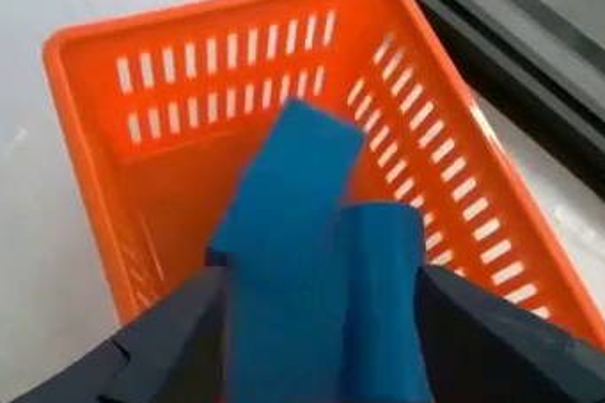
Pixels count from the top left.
The photo shows the blue block at (x=384, y=368), relative to the orange tray at (x=174, y=79), on the right.
For the orange tray at (x=174, y=79) versus the blue block at (x=384, y=368) in the camera frame, the vertical direction is up.
